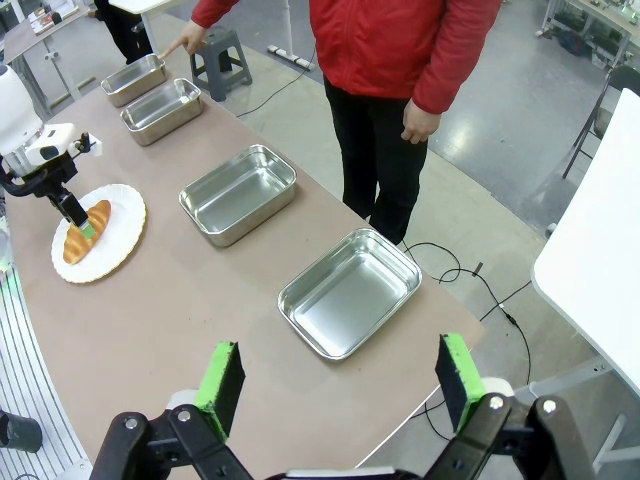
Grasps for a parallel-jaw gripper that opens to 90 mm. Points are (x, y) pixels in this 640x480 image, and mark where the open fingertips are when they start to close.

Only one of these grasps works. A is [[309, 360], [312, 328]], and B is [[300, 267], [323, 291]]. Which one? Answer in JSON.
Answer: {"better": "B", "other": "off_balance"}

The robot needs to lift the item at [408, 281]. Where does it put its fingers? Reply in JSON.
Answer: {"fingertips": [[381, 304], [403, 325]]}

